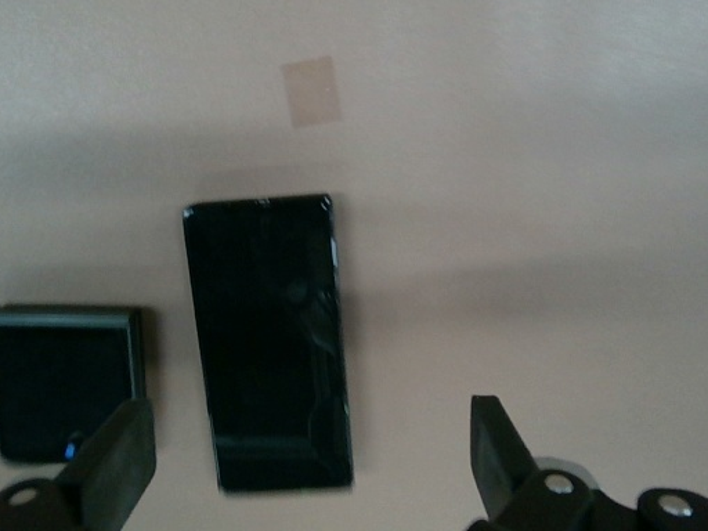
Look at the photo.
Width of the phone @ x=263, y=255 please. ~6.8 centimeters
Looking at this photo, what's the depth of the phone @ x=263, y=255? ~25.2 centimeters
